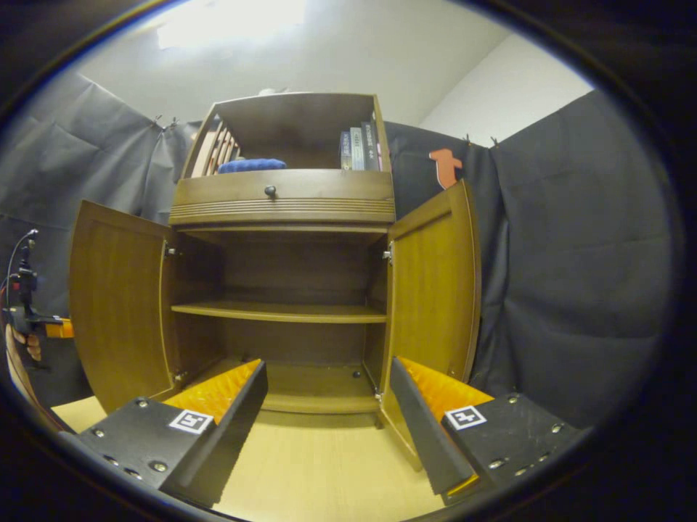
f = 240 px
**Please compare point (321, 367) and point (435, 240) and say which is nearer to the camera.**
Point (435, 240) is closer.

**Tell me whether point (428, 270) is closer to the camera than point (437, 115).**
yes

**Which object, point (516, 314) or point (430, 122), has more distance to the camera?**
I'd go with point (430, 122).

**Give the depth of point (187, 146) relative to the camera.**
About 31.4 inches.

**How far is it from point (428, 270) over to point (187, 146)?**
Just about 47.2 inches.

